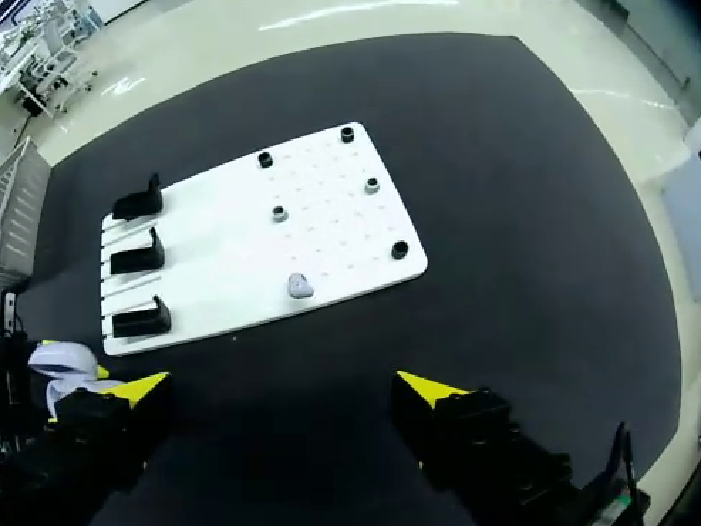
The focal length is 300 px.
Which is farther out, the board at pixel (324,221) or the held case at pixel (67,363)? The board.
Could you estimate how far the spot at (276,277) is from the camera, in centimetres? 22.5 centimetres.
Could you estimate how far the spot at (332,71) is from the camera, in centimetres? 31.4 centimetres.
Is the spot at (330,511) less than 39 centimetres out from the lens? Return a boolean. True
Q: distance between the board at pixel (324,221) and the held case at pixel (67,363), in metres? 0.203 metres.
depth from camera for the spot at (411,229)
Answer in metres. 0.236 metres.
